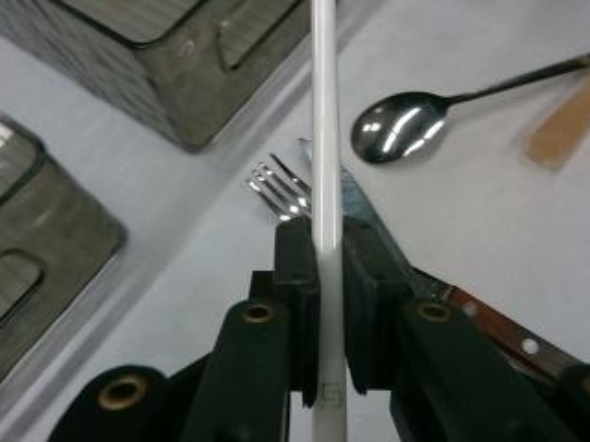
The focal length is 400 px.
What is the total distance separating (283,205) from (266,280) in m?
0.116

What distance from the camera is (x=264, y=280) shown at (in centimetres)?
8.8

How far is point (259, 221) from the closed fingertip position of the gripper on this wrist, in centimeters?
9.3

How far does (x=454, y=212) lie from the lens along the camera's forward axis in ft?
0.655

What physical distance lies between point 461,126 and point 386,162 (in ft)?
0.159

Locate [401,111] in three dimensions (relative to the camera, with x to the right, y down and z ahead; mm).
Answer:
(56, -58, 212)

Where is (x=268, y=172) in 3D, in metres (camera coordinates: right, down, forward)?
(-0.014, -0.026, 0.210)

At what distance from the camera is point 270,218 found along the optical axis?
204mm

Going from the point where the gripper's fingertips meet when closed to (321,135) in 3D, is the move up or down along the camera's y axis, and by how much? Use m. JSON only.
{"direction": "up", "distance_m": 0.031}

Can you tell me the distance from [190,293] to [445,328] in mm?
145

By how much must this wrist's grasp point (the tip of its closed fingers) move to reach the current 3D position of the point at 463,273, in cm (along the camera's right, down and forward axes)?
(7.1, 1.7, 7.4)

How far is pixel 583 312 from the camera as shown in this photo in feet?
0.585

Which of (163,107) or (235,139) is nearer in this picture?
(163,107)

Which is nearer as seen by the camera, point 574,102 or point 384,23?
point 574,102

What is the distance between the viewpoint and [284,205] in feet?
0.663

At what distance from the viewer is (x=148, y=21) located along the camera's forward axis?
0.846 ft

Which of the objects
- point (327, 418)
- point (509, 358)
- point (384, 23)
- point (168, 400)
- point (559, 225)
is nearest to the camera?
point (168, 400)

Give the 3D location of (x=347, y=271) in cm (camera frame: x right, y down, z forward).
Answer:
(1.2, 1.1, 9.1)

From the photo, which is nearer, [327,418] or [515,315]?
[327,418]

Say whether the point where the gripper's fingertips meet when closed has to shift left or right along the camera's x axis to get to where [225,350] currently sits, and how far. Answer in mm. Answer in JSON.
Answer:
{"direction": "left", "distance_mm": 19}

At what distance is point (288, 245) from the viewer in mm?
93

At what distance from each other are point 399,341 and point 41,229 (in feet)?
0.451

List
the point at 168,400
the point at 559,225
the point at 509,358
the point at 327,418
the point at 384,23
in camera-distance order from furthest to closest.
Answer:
the point at 384,23
the point at 559,225
the point at 509,358
the point at 327,418
the point at 168,400

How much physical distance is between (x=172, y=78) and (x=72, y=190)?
0.202 ft

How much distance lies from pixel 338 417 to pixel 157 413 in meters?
0.046

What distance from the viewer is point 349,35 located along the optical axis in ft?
0.817

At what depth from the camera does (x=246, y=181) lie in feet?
0.696
